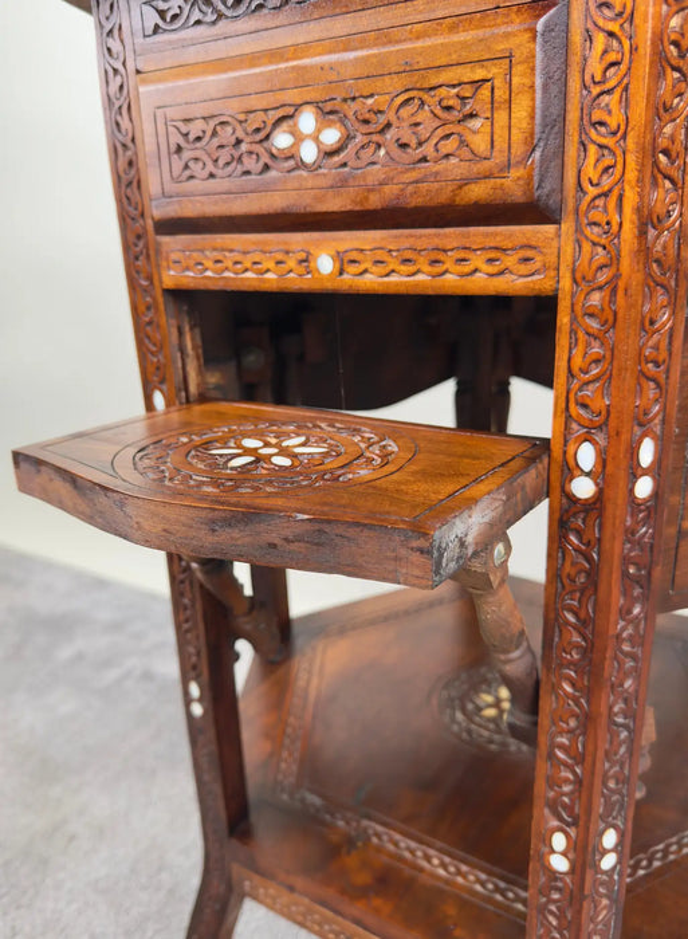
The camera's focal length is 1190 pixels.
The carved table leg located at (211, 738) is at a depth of 96.2cm.
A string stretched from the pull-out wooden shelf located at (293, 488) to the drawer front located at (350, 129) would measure 22.9cm.
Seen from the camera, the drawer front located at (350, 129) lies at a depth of 72.5cm.
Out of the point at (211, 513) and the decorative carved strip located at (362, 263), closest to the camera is the point at (211, 513).
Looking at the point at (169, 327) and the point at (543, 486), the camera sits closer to the point at (543, 486).
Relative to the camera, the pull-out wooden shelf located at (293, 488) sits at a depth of 66.8cm.
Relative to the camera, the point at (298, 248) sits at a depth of 77.8cm.
